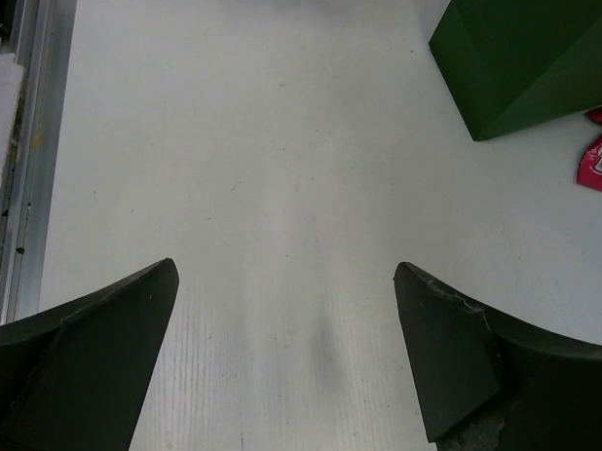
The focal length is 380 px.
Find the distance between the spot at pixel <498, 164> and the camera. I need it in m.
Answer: approx. 0.336 meters
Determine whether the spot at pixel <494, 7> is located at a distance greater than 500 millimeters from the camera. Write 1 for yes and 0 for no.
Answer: 0
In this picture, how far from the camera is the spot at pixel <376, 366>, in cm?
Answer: approx. 28.4 centimeters
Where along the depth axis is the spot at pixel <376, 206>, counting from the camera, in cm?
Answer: approx. 32.2 centimeters
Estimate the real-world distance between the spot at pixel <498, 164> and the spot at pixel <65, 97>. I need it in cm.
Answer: approx. 39.7 centimeters
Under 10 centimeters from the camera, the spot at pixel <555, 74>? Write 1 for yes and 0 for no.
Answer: 0
